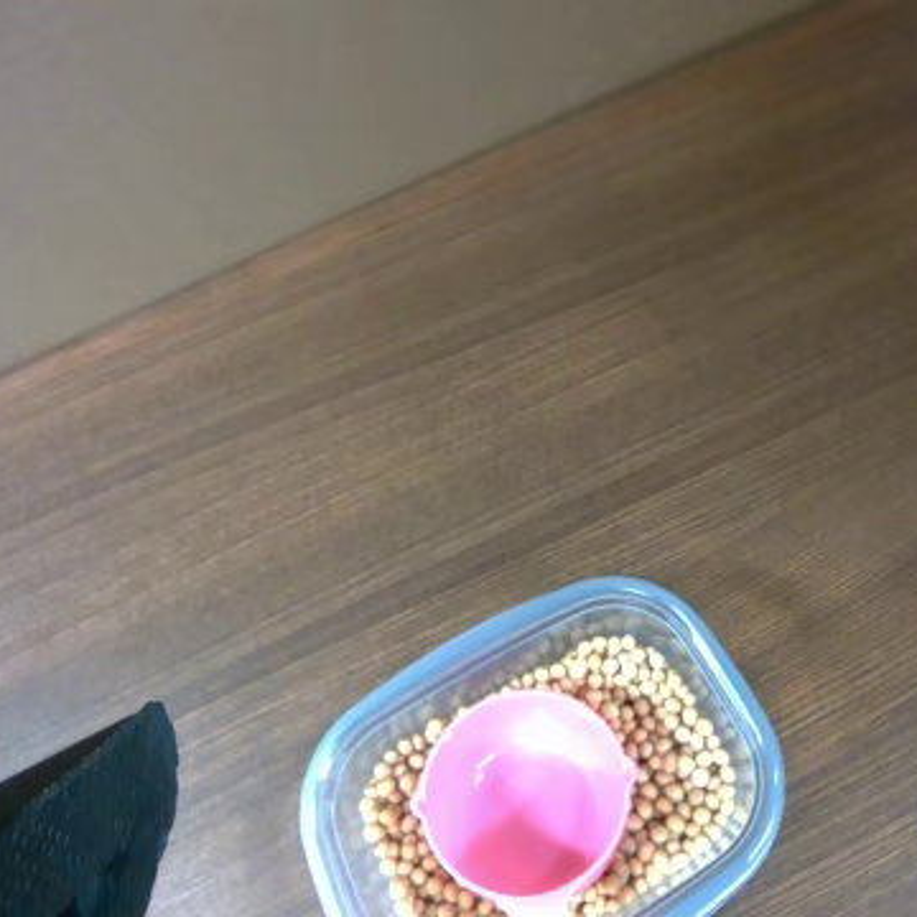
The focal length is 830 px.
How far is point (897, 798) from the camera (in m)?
0.34
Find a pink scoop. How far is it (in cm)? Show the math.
Location: (520, 796)
Edge pixels: (443, 737), (609, 855)
Size in pixels = sqrt((609 - 443)**2 + (855 - 737)**2) = 204 px
Real size ~ 7.2 cm
Depth = focal length * real size / size in pixels = 830 * 7.2 / 204 = 29.3 cm
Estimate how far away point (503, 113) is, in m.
0.50
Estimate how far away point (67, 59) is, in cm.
35.8
